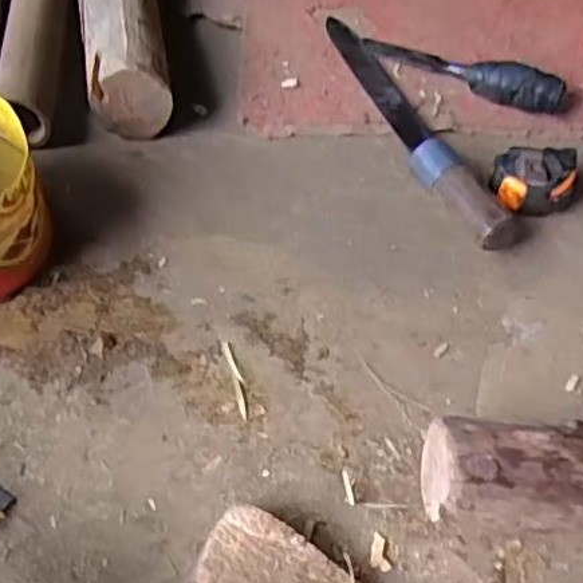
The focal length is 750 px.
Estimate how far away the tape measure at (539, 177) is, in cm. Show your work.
Edge pixels: (489, 181), (578, 181)
True size across the view: about 7.7 cm
Size in pixels = 578 - 489 = 89 px
Distance from the camera = focal length * true size / size in pixels = 750 * 7.7 / 89 = 64.9 cm
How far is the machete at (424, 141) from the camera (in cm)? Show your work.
Edge pixels: (325, 24), (514, 244)
True size across the view: about 26.3 cm
Size in pixels = sqrt((514 - 325)^2 + (244 - 24)^2) = 290 px
Distance from the camera = focal length * true size / size in pixels = 750 * 26.3 / 290 = 68.0 cm
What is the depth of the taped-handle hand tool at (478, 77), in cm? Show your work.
Edge pixels: (363, 43), (570, 98)
True size across the view: about 20.3 cm
Size in pixels = sqrt((570 - 363)^2 + (98 - 43)^2) = 214 px
Distance from the camera = focal length * true size / size in pixels = 750 * 20.3 / 214 = 71.1 cm
